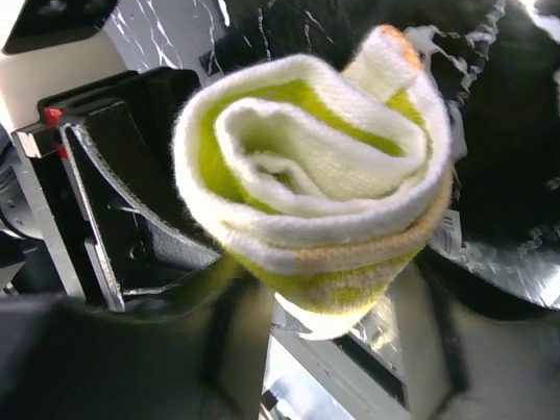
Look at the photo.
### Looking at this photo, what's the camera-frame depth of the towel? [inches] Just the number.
3.3

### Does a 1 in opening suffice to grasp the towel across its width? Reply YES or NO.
NO

